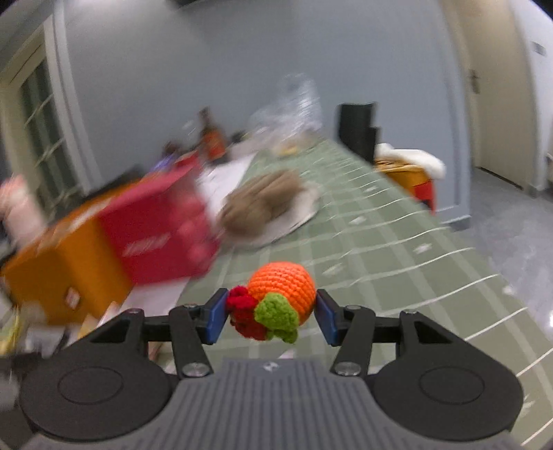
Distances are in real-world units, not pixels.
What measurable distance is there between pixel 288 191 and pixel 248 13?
3.694 ft

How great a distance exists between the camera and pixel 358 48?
37.57 inches

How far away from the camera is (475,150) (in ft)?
6.78

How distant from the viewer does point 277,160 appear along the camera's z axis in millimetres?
807

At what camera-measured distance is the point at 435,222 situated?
0.27 metres

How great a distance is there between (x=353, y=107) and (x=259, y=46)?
1.940ft

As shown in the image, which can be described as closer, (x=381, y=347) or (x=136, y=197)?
(x=381, y=347)

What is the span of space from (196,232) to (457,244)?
0.30 metres

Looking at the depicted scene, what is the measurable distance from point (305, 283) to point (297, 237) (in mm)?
210

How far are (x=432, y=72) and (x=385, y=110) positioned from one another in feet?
1.28

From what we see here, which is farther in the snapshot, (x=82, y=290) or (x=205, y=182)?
(x=205, y=182)

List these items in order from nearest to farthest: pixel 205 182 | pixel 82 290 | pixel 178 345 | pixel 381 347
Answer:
pixel 178 345
pixel 381 347
pixel 82 290
pixel 205 182

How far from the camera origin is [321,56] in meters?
0.98

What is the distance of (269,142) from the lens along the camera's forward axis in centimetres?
80.7

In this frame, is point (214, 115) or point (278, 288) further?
point (214, 115)

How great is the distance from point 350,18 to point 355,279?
4.222 ft

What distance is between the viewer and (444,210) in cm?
131.4

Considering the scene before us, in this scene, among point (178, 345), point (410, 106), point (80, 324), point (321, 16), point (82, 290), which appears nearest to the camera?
point (178, 345)

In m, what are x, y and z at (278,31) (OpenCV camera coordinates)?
(0.023, -0.933, 0.929)

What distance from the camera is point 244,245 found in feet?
1.14

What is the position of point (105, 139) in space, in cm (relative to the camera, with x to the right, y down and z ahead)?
(-92.8, -51.8, 114.7)

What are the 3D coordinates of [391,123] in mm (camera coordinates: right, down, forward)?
(595, -550, 1120)

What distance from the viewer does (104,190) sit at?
33.40 inches
